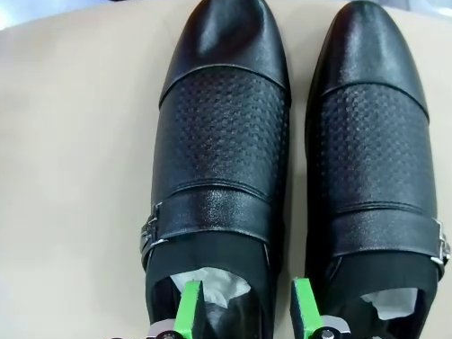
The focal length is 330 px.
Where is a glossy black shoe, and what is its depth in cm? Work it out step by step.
Pixel: (222, 141)
Endpoints: (152, 189), (282, 199)
Size in pixels = √((282 - 152)² + (199 - 189)²) = 130 px
Real size ≈ 7.2 cm
Distance from the camera = focal length × real size / size in pixels = 330 × 7.2 / 130 = 18.3 cm
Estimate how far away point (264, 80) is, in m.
0.178
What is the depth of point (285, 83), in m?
0.187
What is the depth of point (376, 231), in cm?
14.5
